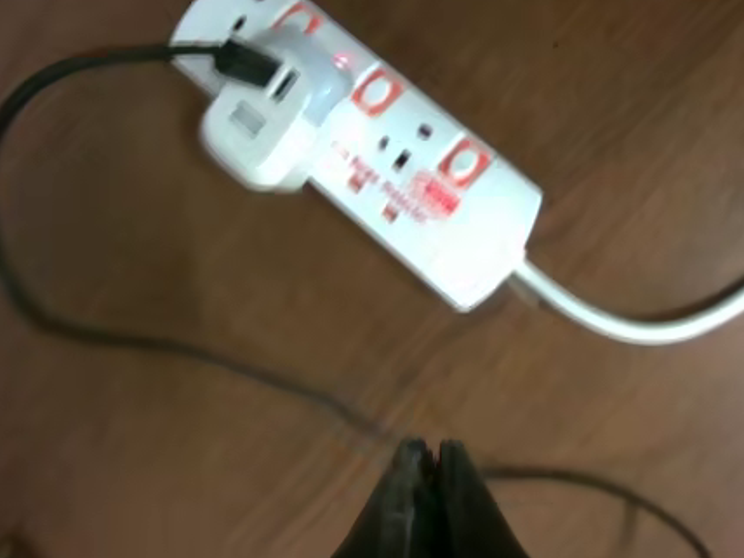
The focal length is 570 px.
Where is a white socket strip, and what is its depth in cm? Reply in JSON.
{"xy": [412, 174], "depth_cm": 26.8}
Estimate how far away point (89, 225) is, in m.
0.334
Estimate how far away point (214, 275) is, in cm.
31.8
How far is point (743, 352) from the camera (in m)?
0.270
